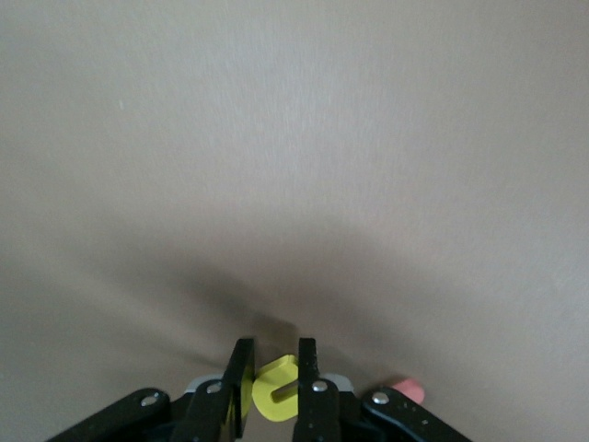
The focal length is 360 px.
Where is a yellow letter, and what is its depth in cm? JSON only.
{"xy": [274, 390], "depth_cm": 15.3}
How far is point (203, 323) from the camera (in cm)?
16.4
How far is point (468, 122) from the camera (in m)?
0.157
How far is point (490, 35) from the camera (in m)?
0.154
